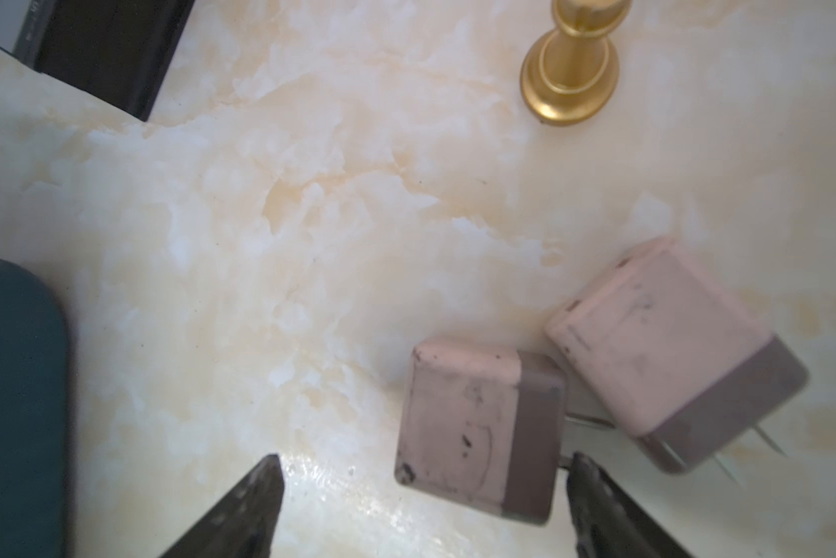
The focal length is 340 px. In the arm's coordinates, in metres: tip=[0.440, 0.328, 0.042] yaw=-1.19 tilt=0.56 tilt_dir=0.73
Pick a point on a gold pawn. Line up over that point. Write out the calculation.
Gold pawn: pixel (570, 67)
Spot straight below the gripper: (429, 486)
Error right in the image ≈ 0.040 m
Error up in the image ≈ 0.113 m
Image right, in the arm's axes = (cos(yaw), sin(yaw)) = (cos(-1.19), sin(-1.19)) = (0.372, -0.928)
Image up, in the arm's axes = (-sin(yaw), cos(yaw)) = (0.928, 0.372)
Move = error right × image right + error up × image up = 0.040 × (0.372, -0.928) + 0.113 × (0.928, 0.372) = (0.120, 0.005) m
Goal = tip + move = (0.440, 0.328) + (0.120, 0.005) = (0.560, 0.333) m
Distance to move = √(0.120² + 0.005²) = 0.120 m
Lined up to begin with (within 0.02 m)? 0.120 ≥ 0.02, so no
